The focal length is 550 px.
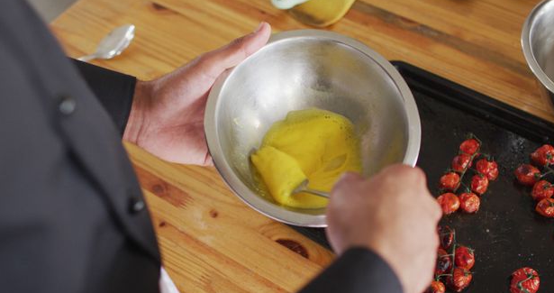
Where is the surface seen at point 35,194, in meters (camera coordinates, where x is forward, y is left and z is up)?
(0.39, 0.17, -0.03)

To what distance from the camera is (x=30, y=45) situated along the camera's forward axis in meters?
0.39

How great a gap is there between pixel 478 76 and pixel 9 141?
77 centimetres

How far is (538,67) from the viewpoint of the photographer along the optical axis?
0.80 m

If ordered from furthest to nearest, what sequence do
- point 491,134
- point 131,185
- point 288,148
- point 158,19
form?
1. point 158,19
2. point 491,134
3. point 288,148
4. point 131,185

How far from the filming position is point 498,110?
88 cm

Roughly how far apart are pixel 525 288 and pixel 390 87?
308 mm

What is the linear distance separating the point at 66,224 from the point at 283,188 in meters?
0.29

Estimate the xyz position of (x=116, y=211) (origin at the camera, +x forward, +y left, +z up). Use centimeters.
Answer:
(45, 13, -5)

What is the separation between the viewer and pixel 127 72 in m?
0.96

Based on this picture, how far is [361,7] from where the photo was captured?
3.36ft

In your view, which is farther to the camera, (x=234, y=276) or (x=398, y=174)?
(x=234, y=276)

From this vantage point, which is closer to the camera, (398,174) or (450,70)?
(398,174)

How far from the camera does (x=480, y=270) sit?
0.74 meters

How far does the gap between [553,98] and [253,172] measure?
459mm

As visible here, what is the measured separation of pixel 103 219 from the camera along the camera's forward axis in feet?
1.48

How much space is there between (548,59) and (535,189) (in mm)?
251

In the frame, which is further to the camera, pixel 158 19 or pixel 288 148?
pixel 158 19

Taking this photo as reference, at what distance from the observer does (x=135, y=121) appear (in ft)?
2.52

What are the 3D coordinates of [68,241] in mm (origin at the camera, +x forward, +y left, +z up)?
(422, 160, -73)

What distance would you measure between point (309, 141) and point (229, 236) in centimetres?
19

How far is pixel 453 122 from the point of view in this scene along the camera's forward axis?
0.88m

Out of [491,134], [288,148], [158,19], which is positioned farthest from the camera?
[158,19]
